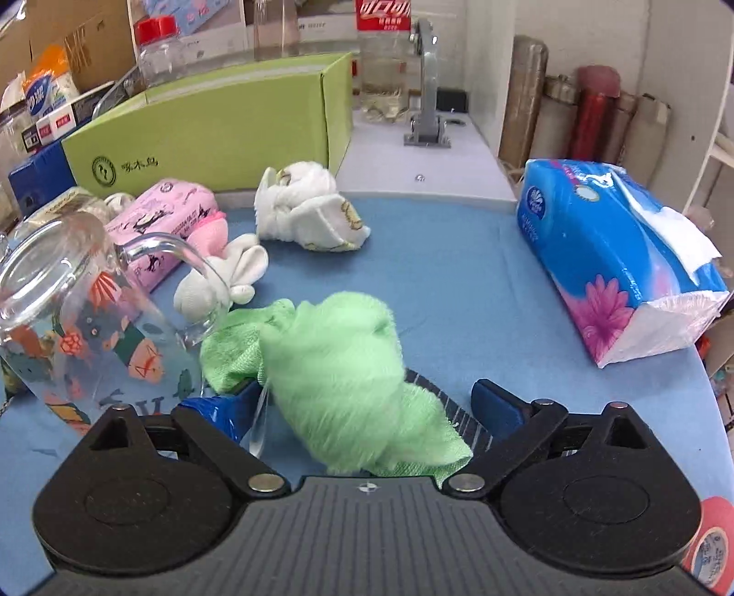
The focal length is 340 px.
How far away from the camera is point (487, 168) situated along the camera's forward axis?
28.1 centimetres

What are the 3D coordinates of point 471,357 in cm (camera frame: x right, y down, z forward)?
(5.2, 2.9, 16.6)

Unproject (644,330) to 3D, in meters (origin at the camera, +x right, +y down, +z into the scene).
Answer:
(0.139, 0.016, 0.131)

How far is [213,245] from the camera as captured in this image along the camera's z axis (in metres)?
0.179

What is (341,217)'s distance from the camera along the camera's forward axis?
0.199 meters

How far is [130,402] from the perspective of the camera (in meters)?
0.105

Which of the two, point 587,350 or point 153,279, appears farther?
point 153,279

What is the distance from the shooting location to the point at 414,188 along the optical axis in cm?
25.3

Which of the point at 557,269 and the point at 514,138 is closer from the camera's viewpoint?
the point at 557,269

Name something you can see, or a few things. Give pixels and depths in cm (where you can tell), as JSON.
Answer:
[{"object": "balled white sock", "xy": [308, 206], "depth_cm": 18.8}, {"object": "small white plush", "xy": [228, 277], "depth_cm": 16.6}, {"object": "crumpled green towel", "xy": [339, 375]}, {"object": "mug", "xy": [91, 321], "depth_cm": 8.6}, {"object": "blue tissue pack", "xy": [610, 261], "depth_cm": 13.7}]

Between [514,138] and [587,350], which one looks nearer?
[587,350]

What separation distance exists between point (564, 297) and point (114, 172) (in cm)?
37.9

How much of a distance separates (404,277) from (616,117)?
0.491 metres

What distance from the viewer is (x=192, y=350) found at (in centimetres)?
15.1

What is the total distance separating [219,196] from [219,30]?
1.144 ft

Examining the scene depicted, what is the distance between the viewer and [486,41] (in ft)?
0.940

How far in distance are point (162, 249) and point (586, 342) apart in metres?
0.214

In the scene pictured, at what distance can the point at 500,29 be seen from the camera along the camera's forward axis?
0.779 ft
